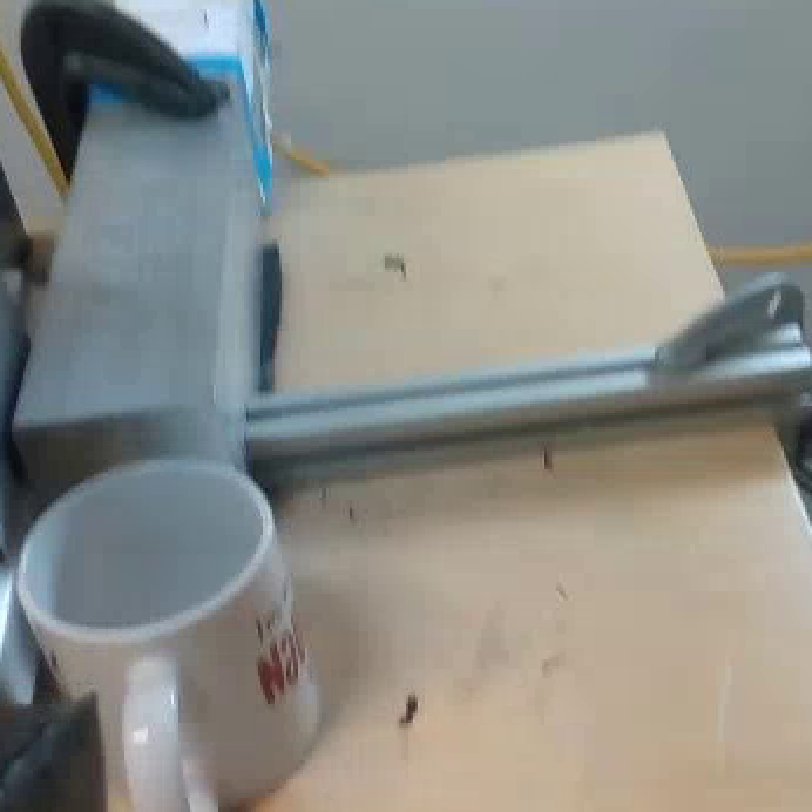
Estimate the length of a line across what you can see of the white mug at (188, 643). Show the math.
Physical span ≈ 12.0 cm
Edges: (104, 475), (263, 792)
Apparent span = √((263 - 104)² + (792 - 475)²) = 355 px
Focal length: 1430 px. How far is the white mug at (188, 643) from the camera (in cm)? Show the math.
Distance from the camera = focal length × physical span / apparent span = 1430 × 12.0 / 355 = 48.3 cm
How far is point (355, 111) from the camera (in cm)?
132.9
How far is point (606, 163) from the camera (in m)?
0.800
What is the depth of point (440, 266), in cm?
73.8
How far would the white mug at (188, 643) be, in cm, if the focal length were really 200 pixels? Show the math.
Distance from the camera = focal length × physical span / apparent span = 200 × 12.0 / 355 = 6.8 cm
